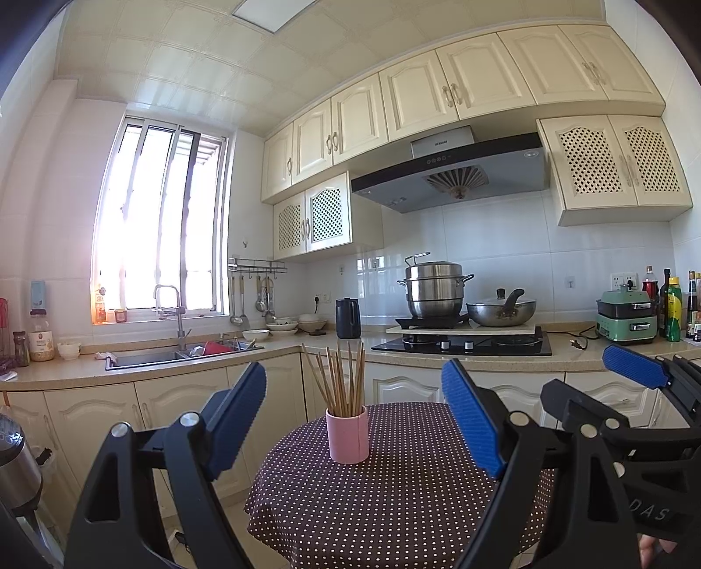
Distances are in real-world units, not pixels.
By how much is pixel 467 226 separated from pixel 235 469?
174.8 centimetres

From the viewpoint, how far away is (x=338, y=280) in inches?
78.93

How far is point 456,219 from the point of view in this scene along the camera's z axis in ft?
4.69

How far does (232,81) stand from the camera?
1.16 meters

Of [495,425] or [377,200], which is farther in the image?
[377,200]

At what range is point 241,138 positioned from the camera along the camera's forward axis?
172.9 centimetres

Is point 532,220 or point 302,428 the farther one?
point 532,220

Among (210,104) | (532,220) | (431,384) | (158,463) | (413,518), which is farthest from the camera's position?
(210,104)

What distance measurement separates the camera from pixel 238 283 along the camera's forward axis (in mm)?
1727

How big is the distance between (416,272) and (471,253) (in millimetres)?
429

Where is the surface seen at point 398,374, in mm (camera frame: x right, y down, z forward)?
(183, 326, 1032)

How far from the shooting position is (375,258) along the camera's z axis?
179.3 centimetres

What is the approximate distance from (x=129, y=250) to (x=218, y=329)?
0.79 metres

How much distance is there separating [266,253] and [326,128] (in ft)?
3.21

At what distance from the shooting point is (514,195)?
3.930 ft

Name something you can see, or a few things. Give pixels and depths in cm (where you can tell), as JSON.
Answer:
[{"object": "black kettle", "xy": [348, 318], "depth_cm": 152.6}, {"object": "pink cup", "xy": [348, 434], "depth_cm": 46.1}, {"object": "dark polka-dot cloth", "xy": [394, 503], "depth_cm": 33.1}, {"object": "steamer pot", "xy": [433, 290], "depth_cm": 115.7}, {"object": "wok", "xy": [502, 308], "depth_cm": 90.3}, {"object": "green appliance", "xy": [626, 321]}]

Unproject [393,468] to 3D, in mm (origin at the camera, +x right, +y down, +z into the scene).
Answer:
(79, 334, 433)

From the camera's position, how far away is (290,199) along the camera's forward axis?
1.84 m
